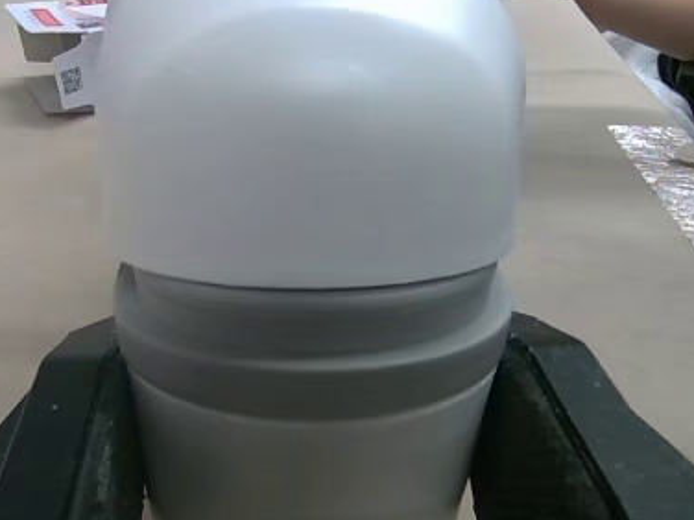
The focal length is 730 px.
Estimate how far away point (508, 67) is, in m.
0.070
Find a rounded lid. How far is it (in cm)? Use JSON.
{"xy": [311, 98], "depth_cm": 6.1}
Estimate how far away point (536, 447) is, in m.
0.070
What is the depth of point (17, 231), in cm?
23.4
